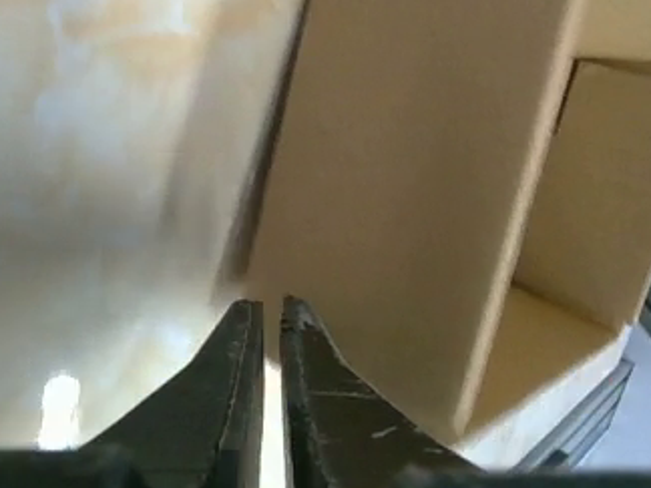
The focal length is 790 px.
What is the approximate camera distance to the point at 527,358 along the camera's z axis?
23.5cm

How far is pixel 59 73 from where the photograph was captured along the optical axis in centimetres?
11.4

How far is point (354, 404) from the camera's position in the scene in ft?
0.309

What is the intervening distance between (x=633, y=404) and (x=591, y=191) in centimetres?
57.6

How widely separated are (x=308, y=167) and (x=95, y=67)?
5.1cm

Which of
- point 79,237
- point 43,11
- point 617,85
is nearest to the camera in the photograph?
point 43,11

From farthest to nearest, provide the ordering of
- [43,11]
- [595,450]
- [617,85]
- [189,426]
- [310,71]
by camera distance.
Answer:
[595,450] → [617,85] → [310,71] → [43,11] → [189,426]

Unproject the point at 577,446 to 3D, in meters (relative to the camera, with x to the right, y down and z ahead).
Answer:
(0.214, 0.173, 0.693)

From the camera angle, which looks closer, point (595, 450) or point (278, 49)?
point (278, 49)

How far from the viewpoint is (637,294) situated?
0.954ft

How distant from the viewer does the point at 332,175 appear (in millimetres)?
153

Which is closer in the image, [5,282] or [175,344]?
[5,282]

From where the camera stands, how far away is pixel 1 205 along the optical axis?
114 mm

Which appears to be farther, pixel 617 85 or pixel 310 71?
pixel 617 85

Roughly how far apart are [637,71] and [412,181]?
182 millimetres

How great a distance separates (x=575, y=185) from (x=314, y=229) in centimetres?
17.4

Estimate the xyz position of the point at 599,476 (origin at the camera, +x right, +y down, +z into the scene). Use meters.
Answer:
(0.012, 0.010, 0.034)

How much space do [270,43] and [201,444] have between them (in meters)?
0.093

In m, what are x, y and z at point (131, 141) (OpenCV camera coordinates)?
(-0.033, -0.018, 0.132)

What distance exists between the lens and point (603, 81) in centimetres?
29.4

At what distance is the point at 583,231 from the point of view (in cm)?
30.0

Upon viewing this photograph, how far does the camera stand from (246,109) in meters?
0.154

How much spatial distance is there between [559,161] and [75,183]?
0.221 metres
